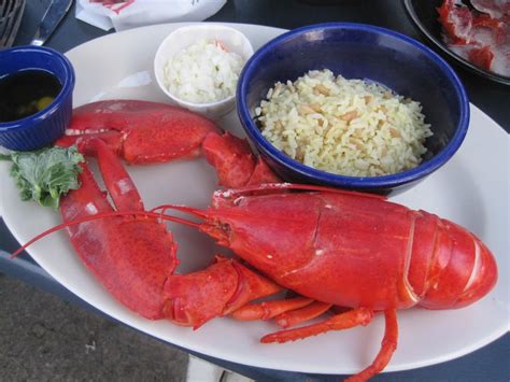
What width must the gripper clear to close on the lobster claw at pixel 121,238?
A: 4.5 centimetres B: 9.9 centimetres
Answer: A
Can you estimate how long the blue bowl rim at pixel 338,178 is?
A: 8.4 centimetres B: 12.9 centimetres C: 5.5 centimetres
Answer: B
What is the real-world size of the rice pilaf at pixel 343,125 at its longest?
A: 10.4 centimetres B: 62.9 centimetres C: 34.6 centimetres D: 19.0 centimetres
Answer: A
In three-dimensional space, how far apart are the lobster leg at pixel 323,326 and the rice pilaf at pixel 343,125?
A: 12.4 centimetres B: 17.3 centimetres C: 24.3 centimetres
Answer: A
